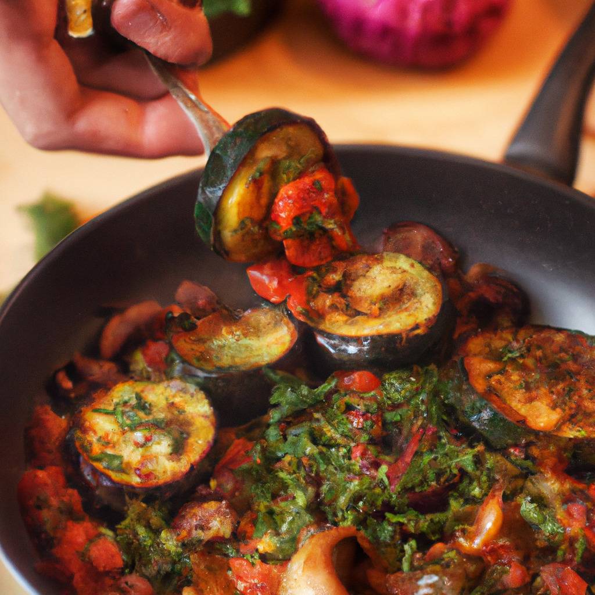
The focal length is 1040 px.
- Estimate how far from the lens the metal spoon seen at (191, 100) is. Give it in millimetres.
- Close to 348 millimetres.
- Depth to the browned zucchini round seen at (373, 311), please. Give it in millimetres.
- 355 millimetres from the camera.
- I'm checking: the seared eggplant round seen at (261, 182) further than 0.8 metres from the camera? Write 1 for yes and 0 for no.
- 0
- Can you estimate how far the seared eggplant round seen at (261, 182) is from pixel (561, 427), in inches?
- Straight line: 5.0 inches.
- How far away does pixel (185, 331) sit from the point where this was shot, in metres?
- Estimated at 0.365 metres.
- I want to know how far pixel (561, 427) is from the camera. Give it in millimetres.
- 338 millimetres.
